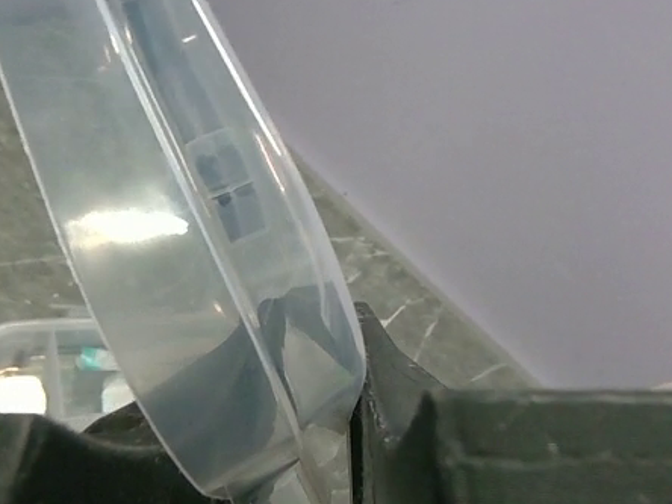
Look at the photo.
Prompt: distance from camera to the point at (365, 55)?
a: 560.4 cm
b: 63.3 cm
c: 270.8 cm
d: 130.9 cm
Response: b

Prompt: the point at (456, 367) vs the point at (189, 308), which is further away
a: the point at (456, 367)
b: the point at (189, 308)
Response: a

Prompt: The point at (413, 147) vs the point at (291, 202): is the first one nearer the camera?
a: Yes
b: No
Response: b

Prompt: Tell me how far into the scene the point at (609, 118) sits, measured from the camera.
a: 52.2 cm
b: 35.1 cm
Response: a

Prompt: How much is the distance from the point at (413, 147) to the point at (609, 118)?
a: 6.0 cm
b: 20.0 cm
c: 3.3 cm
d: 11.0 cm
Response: b

